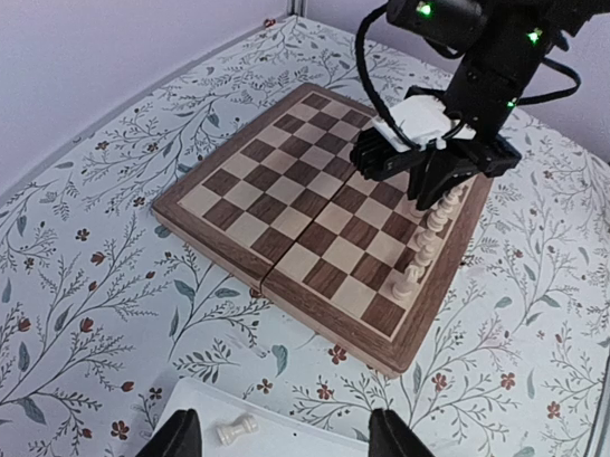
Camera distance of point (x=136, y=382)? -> 284 mm
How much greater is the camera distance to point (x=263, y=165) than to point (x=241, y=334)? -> 85 mm
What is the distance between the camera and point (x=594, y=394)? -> 297 mm
